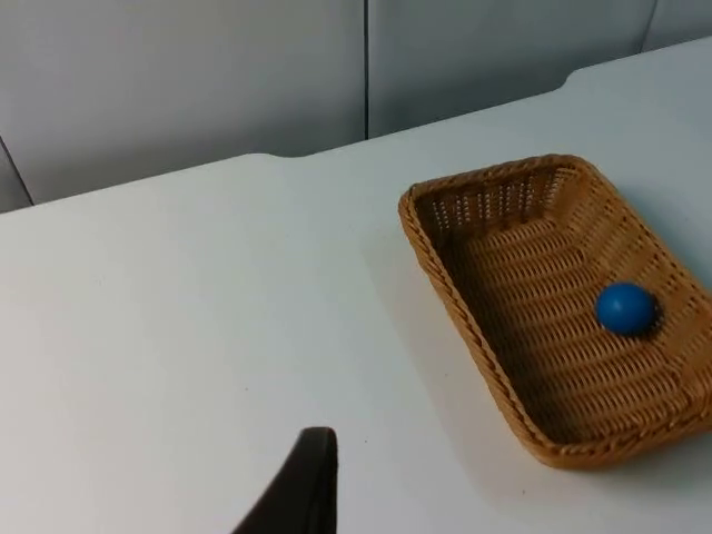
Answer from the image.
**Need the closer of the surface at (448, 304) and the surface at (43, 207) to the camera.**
The surface at (448, 304)

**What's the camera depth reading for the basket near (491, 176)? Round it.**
61 centimeters

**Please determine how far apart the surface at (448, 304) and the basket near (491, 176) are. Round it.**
15 centimeters

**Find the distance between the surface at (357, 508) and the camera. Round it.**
47 centimeters

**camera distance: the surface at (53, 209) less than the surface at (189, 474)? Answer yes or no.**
No

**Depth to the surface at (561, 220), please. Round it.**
65 centimeters

